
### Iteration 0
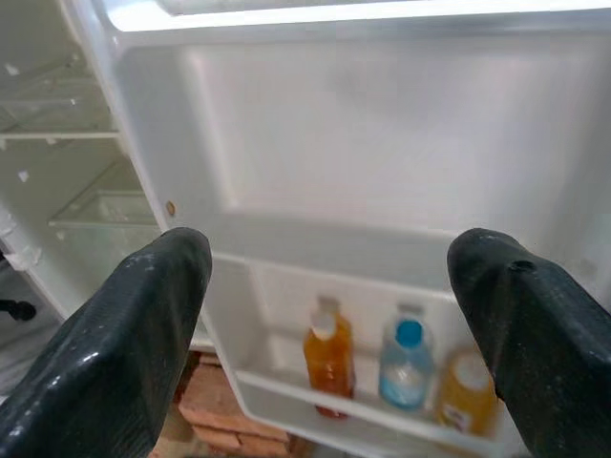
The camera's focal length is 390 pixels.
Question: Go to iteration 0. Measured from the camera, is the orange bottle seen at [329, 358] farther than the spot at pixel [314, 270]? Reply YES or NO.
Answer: YES.

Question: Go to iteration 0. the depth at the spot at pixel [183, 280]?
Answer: 8.3 cm.


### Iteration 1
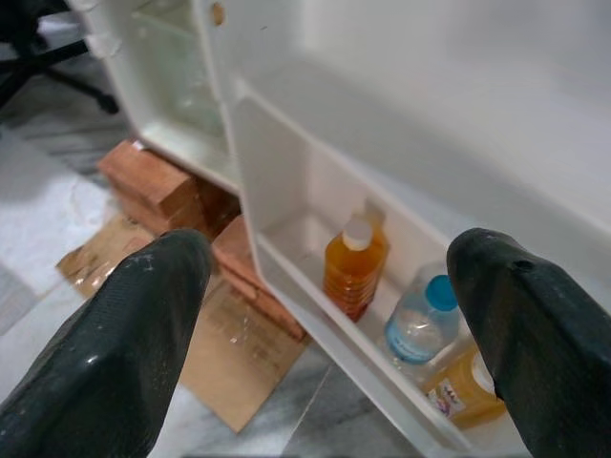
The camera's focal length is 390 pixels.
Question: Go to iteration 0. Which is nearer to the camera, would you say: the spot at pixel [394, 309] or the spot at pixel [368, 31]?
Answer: The spot at pixel [368, 31].


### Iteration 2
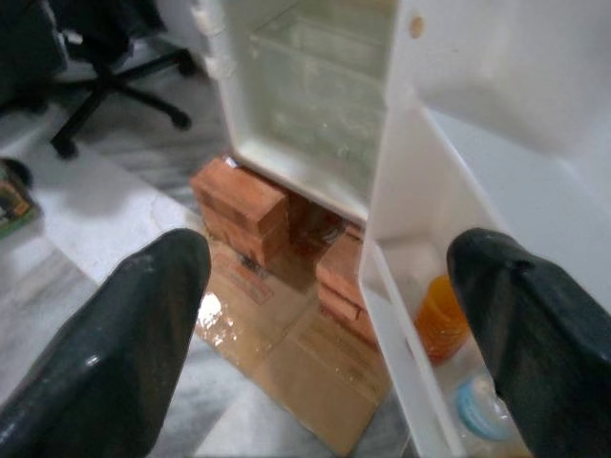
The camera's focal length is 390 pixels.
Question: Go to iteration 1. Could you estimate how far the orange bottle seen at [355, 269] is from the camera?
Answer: 42.1 cm.

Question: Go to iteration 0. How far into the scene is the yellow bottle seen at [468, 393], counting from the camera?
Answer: 42.5 cm.


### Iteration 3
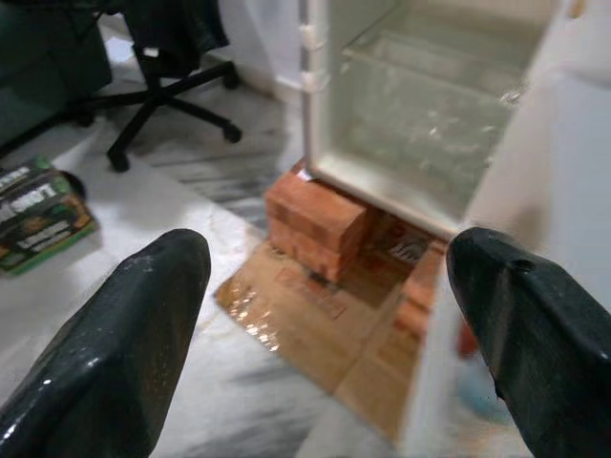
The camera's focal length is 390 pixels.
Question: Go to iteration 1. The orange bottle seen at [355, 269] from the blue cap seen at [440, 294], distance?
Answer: 9.3 cm.

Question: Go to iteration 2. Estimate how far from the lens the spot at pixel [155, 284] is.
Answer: 7.0 cm.

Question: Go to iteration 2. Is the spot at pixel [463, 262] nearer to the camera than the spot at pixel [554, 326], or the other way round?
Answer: The spot at pixel [554, 326].

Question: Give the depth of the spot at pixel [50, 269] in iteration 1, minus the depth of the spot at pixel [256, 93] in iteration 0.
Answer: 61.5 cm.

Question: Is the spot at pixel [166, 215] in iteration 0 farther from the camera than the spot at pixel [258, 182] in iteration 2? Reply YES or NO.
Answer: NO.

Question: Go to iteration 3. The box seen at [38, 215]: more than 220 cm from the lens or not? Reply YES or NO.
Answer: NO.

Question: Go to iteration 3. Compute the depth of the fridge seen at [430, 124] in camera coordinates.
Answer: 70.2 cm.

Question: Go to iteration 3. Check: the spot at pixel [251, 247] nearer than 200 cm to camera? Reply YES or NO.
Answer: YES.

